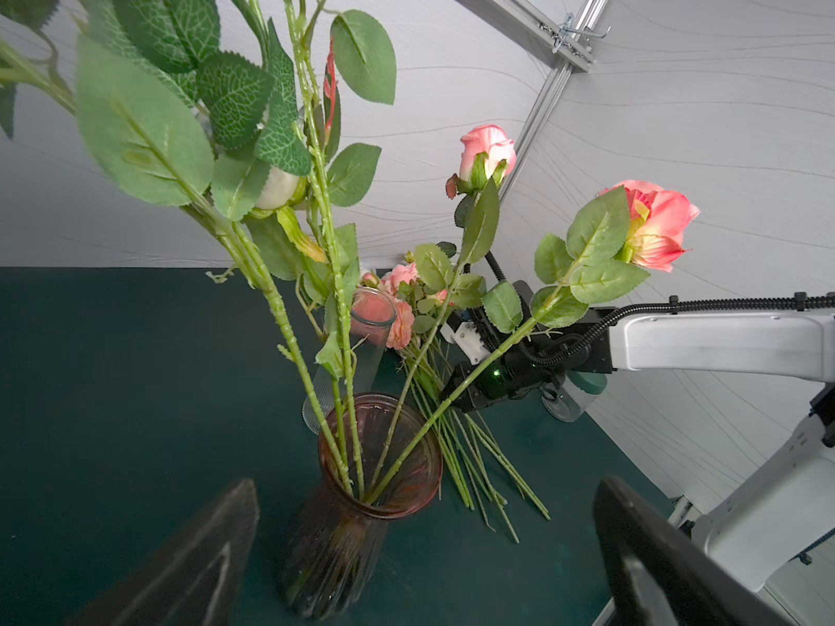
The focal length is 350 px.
Q1. A guess about which side of the coral bloom at column 664, row 212 the vase at column 330, row 551 is on turned out correct. Which side was guessed, left or right?
Options: left | right
A1. left

Q2. If someone blew on the coral bloom at column 664, row 212 from the side facing away from the middle of the photo, which way would it drift in the image, left or right?
Options: left | right
A2. left

